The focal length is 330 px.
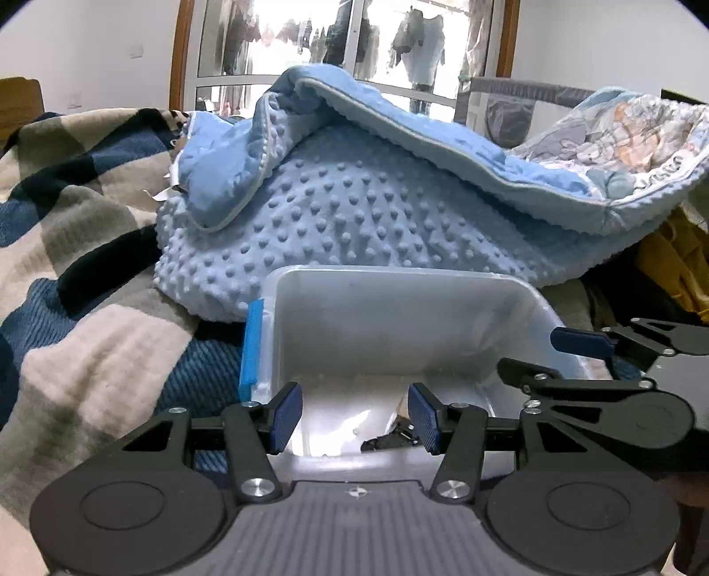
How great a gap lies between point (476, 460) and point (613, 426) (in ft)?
0.276

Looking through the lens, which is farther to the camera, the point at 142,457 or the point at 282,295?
the point at 282,295

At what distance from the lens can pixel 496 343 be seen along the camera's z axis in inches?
14.61

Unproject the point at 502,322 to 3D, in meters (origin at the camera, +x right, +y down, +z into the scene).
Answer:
(0.170, 0.010, 0.353)

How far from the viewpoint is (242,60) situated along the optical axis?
7.408 ft

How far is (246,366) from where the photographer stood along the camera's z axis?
0.653 feet

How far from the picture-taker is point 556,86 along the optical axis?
70.0cm

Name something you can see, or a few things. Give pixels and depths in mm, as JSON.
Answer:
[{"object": "container", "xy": [399, 318], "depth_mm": 339}]

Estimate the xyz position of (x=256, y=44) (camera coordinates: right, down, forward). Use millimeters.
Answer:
(-886, -2440, 2148)

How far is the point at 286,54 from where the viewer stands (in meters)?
2.229

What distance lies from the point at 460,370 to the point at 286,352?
0.219 m

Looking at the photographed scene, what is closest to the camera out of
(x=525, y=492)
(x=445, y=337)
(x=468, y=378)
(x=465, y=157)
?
(x=525, y=492)

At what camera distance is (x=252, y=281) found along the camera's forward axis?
289mm

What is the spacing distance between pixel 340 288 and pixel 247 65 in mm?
3173

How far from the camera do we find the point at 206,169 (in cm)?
30.6

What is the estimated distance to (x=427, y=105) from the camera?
2.462 metres

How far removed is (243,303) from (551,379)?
0.253 metres

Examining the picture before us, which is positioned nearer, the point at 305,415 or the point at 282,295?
the point at 282,295
